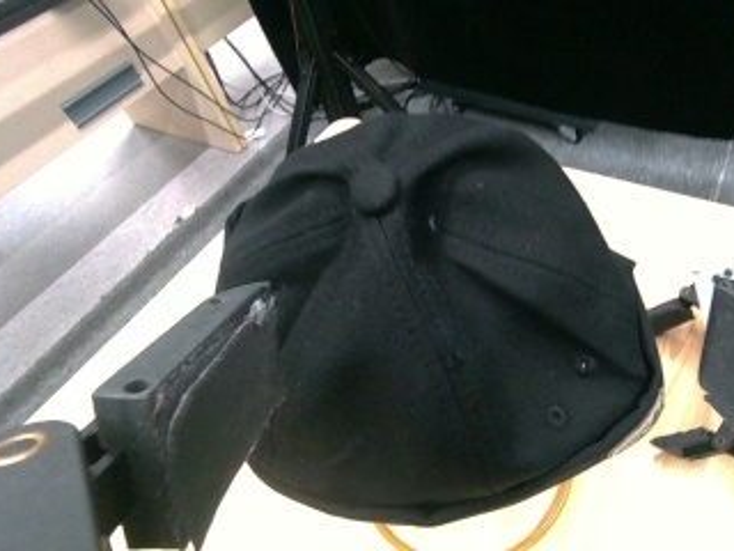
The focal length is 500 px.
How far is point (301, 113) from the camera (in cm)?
142.9
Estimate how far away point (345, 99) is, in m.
1.502
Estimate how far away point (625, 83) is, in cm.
126.2
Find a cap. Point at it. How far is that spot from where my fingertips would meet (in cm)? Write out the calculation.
Where the fingertips would meet: pixel (481, 308), depth ≈ 11.4 cm
Cap: pixel (434, 322), depth ≈ 15.4 cm
Ahead = object depth - fingertip depth = 15.4 - 11.4 = 4.0 cm
Right of the fingertips ≈ -1.1 cm
Down from the fingertips ≈ 0.7 cm
Straight-line distance = sqrt(ahead^2 + right^2 + down^2) = sqrt(4.0^2 + (-1.1)^2 + 0.7^2) = 4.2 cm
